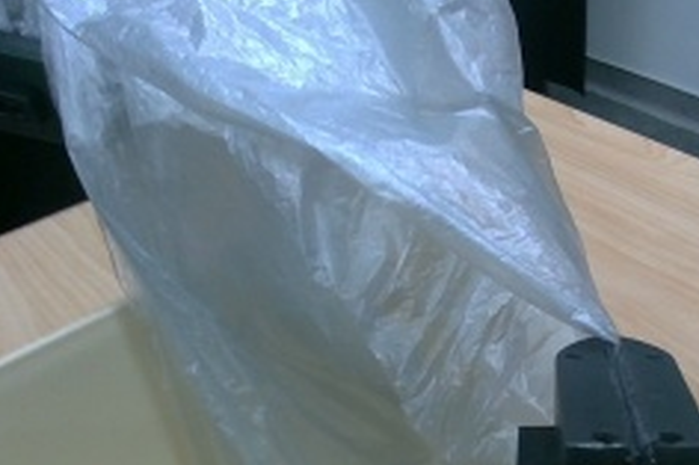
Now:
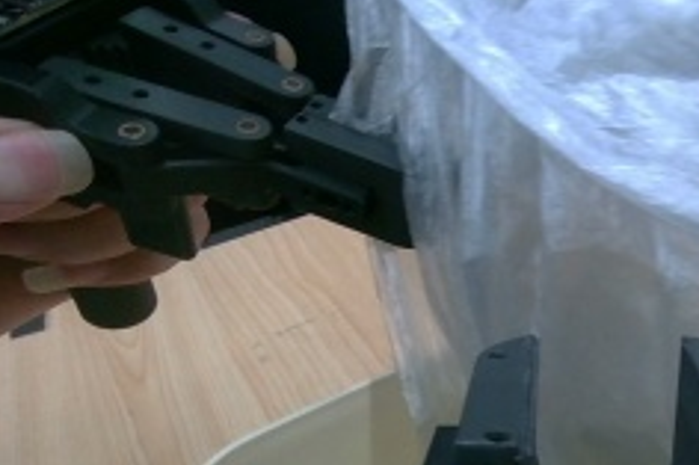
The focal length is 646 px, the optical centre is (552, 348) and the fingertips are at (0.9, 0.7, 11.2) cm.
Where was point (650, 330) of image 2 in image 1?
[292, 208]
